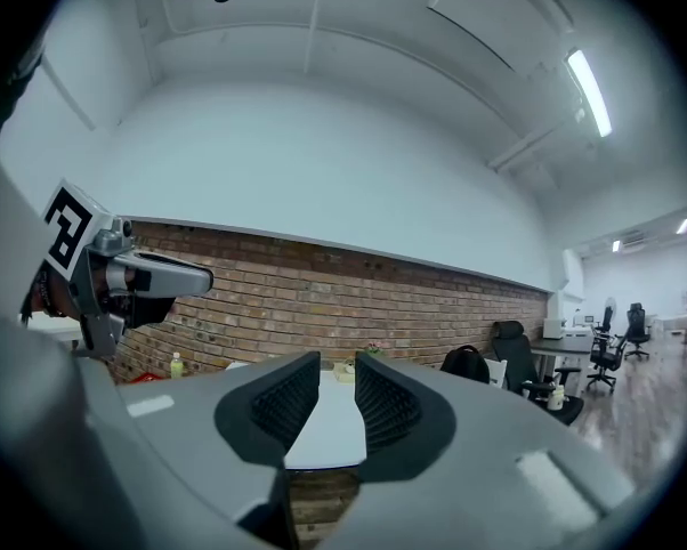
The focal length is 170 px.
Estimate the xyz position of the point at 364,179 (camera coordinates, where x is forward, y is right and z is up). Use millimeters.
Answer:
(946, 127, 568)

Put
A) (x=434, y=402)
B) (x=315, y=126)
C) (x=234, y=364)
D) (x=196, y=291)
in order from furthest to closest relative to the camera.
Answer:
(x=315, y=126) → (x=234, y=364) → (x=196, y=291) → (x=434, y=402)

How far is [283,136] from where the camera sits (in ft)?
2.808

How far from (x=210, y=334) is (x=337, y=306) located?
0.707 meters

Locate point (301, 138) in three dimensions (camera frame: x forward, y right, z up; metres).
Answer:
(0.884, -0.257, 0.844)

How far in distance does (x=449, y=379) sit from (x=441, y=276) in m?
1.284

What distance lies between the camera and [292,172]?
83.9cm

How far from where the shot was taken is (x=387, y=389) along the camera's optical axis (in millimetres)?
80

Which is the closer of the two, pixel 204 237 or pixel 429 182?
pixel 204 237

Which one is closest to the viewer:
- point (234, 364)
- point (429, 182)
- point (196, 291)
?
point (196, 291)

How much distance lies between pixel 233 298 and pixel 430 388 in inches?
38.32

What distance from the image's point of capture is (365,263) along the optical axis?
40.50 inches

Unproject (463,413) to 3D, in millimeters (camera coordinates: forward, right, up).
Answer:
(43, 41, -48)

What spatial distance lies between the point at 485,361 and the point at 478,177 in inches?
65.41

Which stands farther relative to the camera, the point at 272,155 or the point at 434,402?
the point at 272,155

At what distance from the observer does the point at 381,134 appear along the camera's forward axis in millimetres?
1055

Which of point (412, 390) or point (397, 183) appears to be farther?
point (397, 183)

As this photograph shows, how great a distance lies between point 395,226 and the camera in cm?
95.4

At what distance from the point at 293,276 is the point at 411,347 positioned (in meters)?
0.845

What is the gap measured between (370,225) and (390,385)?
904 mm

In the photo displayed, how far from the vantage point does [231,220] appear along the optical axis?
28.70 inches

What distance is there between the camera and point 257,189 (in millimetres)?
779

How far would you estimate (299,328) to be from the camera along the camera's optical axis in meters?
0.879
